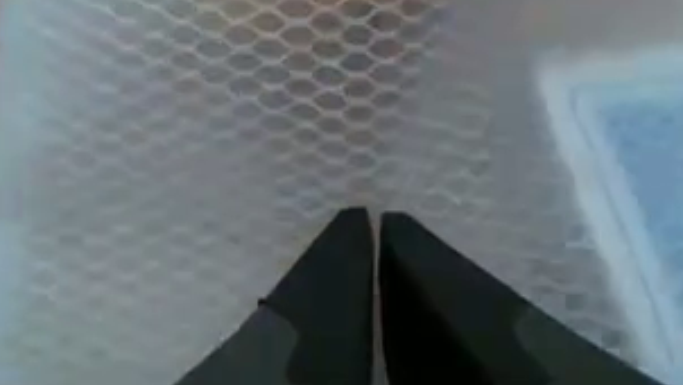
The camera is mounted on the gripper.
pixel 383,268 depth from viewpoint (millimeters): 91
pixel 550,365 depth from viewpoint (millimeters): 65
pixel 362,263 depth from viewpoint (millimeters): 87
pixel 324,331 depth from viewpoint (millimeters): 69
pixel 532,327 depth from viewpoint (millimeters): 72
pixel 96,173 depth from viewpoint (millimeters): 117
